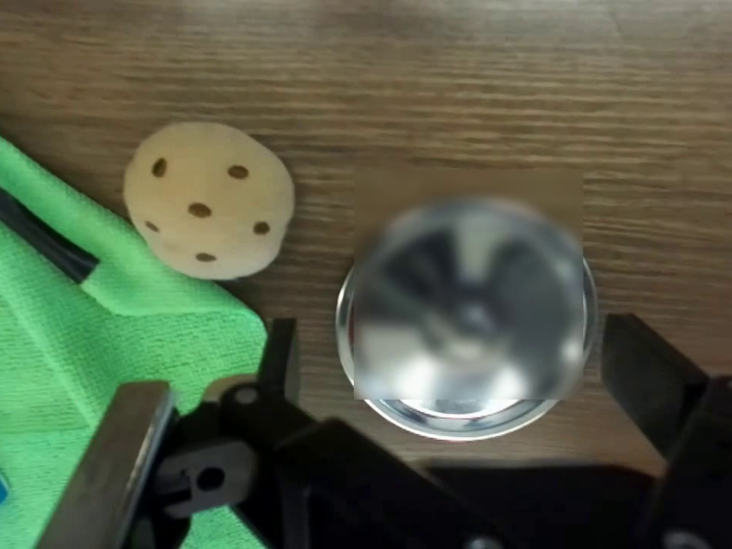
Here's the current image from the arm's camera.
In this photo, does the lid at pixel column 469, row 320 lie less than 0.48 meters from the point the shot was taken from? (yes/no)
yes
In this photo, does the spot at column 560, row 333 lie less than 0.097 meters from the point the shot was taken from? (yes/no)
no
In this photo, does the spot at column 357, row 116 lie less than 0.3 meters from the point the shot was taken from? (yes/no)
yes
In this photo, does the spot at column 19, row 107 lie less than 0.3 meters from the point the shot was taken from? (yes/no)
yes
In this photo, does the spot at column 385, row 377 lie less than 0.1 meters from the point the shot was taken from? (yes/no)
no
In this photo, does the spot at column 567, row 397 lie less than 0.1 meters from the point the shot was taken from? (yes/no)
no
